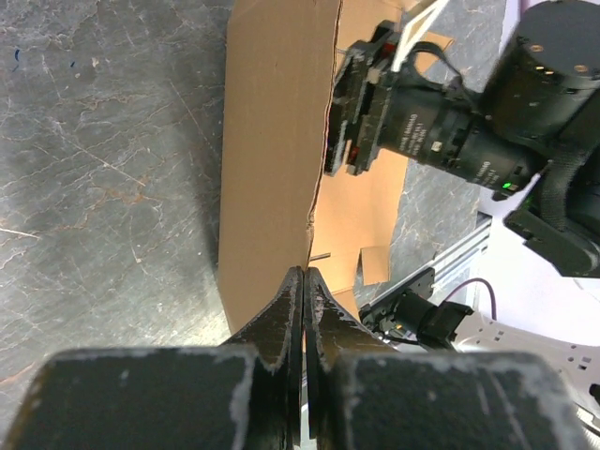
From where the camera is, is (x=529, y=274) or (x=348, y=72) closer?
(x=348, y=72)

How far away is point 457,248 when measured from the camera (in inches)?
29.94

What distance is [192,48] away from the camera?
311mm

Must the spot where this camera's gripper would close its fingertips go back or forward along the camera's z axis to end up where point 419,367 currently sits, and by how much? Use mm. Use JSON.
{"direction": "back", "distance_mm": 116}

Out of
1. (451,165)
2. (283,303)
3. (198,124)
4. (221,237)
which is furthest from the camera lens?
(221,237)

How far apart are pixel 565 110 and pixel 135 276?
35.4 centimetres

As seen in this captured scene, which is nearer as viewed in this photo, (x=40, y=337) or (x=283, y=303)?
(x=283, y=303)

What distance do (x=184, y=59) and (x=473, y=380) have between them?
33.9cm

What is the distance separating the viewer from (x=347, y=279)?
54.4 centimetres

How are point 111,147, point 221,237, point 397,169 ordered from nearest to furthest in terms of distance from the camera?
point 111,147
point 221,237
point 397,169

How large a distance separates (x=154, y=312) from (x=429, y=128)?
309 mm

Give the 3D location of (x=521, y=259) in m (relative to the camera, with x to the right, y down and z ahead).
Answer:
(0.479, 0.077, 0.806)

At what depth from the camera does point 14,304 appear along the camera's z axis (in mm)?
290

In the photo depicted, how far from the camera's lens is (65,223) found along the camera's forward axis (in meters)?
0.294

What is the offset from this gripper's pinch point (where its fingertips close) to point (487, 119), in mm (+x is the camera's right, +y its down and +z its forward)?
(117, -86, 81)

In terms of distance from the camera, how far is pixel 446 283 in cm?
77.9

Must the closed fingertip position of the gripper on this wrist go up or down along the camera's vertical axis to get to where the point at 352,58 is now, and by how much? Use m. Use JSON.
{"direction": "up", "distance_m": 0.127}

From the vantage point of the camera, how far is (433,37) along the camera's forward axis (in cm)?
49.7

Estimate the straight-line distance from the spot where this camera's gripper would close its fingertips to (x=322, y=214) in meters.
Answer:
0.316

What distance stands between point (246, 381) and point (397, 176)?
0.515 meters

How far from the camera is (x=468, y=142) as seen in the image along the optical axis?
24.3 cm

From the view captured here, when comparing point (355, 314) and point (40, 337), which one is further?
point (355, 314)

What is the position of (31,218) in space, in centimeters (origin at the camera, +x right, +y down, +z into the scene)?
(-21.1, -0.4, 27.8)

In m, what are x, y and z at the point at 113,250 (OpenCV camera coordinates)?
(-0.172, 0.024, 0.325)

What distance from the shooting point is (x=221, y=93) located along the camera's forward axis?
1.116 feet

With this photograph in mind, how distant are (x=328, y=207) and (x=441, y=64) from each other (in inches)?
10.98

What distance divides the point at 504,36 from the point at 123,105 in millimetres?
623
